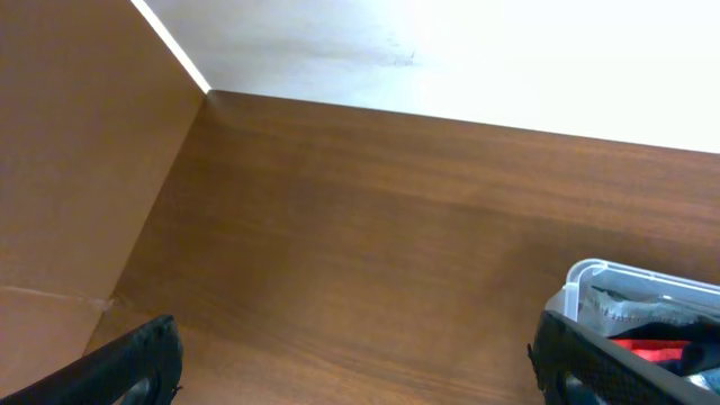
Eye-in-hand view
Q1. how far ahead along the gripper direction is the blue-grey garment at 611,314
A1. About 22.3 cm.

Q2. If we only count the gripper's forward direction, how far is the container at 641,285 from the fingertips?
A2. About 23.2 cm along the axis.

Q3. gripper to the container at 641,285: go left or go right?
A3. Looks like right.

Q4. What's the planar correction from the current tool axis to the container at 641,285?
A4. Move the gripper 29.2 cm right and 17.1 cm down.

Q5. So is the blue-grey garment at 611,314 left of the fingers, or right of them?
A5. The blue-grey garment at 611,314? right.

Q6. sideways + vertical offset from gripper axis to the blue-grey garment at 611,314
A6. Move 26.4 cm right and 20.2 cm down.

